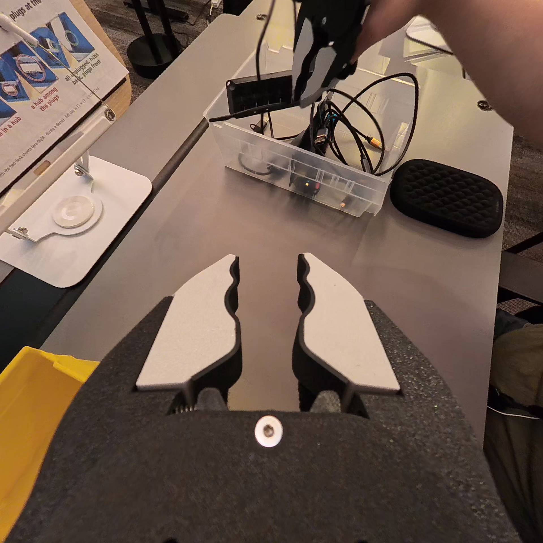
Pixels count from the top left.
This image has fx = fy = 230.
What depth does the camera see the surface at x=242, y=251 at? Tell me briefly. The scene depth at the surface at x=242, y=251 is 369 millimeters.
Find out if the yellow bin seen at x=32, y=411 is farther than 600 millimeters from the camera No.
How far is the white stand seen at x=73, y=217 from me, looking through this camera? Answer in a sentence. From the lens, the white stand seen at x=73, y=217 is about 369 millimeters away.
Where along the depth axis is the long black hub seen at x=258, y=90, counting from the camera? Answer in a sentence. Looking through the camera, the long black hub seen at x=258, y=90 is about 351 millimeters away.
Is it the case that the surface at x=459, y=165 is closer to the camera than the surface at x=486, y=75? No.
